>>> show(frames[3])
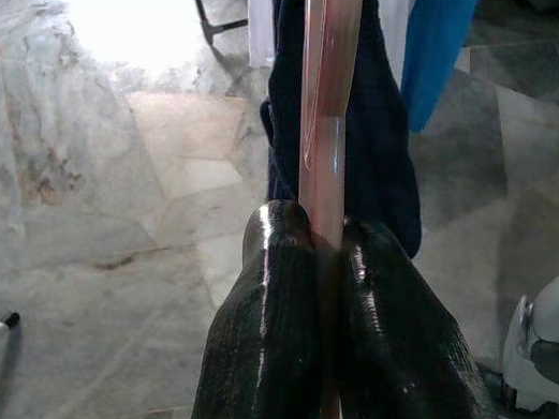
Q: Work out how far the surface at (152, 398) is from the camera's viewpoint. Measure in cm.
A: 80.5 cm.
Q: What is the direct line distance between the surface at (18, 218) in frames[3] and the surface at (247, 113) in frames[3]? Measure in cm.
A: 60.2 cm.
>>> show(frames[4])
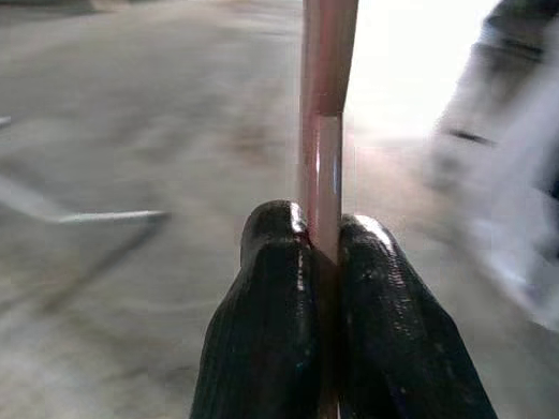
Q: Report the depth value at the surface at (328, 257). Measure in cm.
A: 7.7 cm.
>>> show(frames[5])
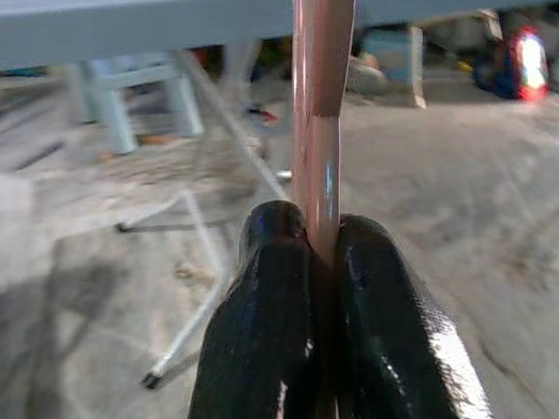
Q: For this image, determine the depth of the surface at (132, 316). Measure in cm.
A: 104.7 cm.
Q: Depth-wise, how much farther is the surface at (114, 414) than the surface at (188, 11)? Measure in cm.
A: 50.4 cm.
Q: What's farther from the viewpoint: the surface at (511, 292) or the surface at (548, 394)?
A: The surface at (511, 292).
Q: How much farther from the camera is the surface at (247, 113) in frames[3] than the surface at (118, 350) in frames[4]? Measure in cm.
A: 31.1 cm.
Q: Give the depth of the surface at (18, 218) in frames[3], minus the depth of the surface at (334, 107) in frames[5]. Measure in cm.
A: 95.3 cm.
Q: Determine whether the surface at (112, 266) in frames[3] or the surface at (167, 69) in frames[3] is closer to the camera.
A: The surface at (112, 266) in frames[3].
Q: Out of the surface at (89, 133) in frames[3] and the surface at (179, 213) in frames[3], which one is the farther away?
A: The surface at (89, 133) in frames[3].
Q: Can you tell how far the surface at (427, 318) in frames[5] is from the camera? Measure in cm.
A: 6.3 cm.
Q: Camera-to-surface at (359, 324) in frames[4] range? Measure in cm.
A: 6.3 cm.
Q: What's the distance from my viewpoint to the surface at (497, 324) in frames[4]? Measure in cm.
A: 92.9 cm.
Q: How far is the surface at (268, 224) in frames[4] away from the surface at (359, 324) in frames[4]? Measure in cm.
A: 2.8 cm.
